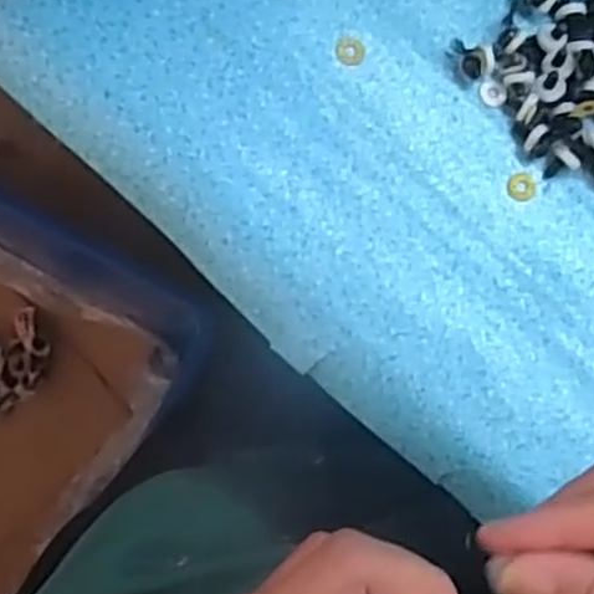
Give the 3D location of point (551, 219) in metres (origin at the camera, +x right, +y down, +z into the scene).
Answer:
(0.105, -0.032, 0.360)

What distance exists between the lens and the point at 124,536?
43.8cm

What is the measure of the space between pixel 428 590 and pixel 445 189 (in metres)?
0.16

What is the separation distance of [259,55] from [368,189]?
7.0cm

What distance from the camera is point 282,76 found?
1.169ft

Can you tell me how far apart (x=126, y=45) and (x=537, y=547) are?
24.0 cm

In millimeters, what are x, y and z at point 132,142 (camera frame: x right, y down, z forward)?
(-64, -60, 346)

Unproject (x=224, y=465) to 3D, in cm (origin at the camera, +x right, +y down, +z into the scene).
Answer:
(-3.6, 8.6, 44.9)

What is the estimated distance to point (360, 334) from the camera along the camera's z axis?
344 mm

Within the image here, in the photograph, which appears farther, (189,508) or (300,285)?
(189,508)

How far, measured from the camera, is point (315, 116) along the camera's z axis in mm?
355

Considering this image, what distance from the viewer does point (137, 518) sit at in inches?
17.34

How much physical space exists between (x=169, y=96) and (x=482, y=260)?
0.461 ft

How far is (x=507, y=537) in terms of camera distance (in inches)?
10.94

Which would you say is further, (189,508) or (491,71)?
(189,508)

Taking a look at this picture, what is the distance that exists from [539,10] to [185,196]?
167 mm

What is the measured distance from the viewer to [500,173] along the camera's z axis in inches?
14.14

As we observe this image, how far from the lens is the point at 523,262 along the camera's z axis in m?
0.36

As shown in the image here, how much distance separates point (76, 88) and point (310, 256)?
11.2 centimetres

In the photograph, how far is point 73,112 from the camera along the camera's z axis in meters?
0.35
